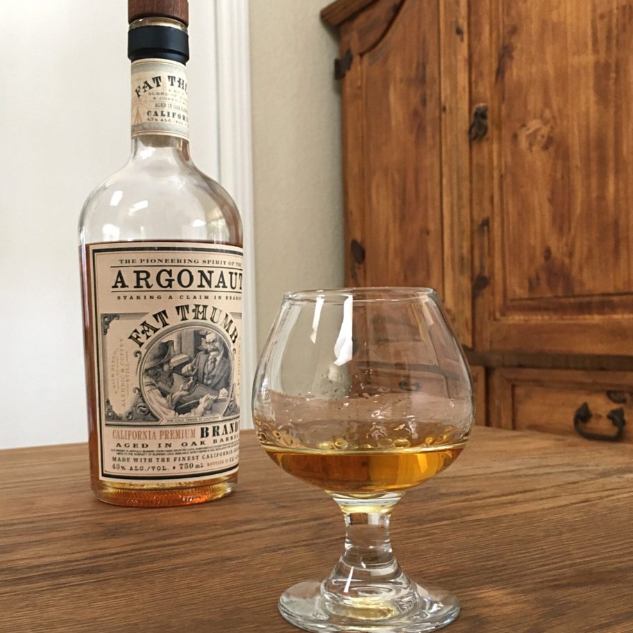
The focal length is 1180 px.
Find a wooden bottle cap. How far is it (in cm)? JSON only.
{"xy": [157, 5], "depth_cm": 64.5}
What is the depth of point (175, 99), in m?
0.659
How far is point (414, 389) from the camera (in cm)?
47.4
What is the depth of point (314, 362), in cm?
48.4
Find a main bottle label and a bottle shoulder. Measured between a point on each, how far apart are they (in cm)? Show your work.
Main bottle label: at (166, 359), depth ≈ 62.9 cm
Bottle shoulder: at (159, 206), depth ≈ 67.4 cm
Gap in the image plane ≈ 8.6 cm
Depth gap = 67.4 − 62.9 = 4.5 cm
Distance = √(gap in the image plane² + depth gap²) = √(8.6² + 4.5²) = 9.7 cm
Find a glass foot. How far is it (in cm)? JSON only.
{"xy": [370, 609], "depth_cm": 45.8}
